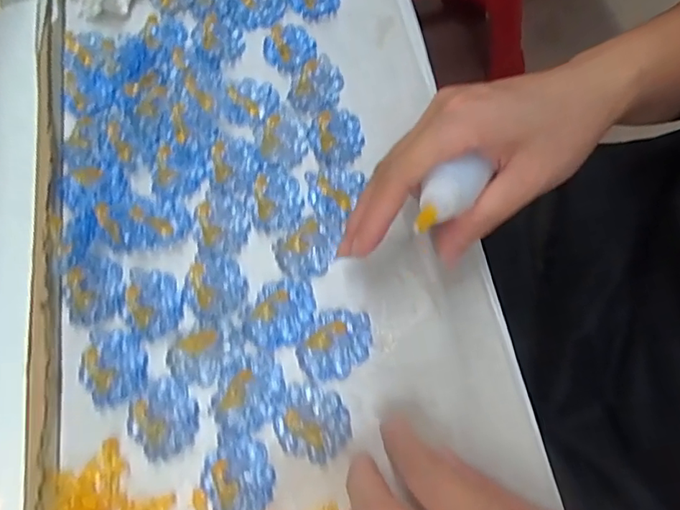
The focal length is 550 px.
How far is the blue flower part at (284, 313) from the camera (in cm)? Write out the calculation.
Edge pixels: (246, 315), (314, 315)
Real size ≈ 3.4 cm
Size in the image = 314 − 246 = 68 px
Depth = focal length × real size ÷ size in the image = 550 × 3.4 ÷ 68 = 27.5 cm
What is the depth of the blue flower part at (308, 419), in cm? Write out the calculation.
Edge pixels: (313, 385), (313, 463)
Real size ≈ 3.6 cm
Size in the image = 463 − 385 = 78 px
Depth = focal length × real size ÷ size in the image = 550 × 3.6 ÷ 78 = 25.4 cm
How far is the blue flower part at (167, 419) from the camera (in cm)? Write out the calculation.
Edge pixels: (162, 378), (162, 460)
Real size ≈ 3.8 cm
Size in the image = 460 − 378 = 82 px
Depth = focal length × real size ÷ size in the image = 550 × 3.8 ÷ 82 = 25.5 cm
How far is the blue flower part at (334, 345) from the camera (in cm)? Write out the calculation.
Edge pixels: (297, 345), (371, 345)
Real size ≈ 3.6 cm
Size in the image = 371 − 297 = 74 px
Depth = focal length × real size ÷ size in the image = 550 × 3.6 ÷ 74 = 26.8 cm
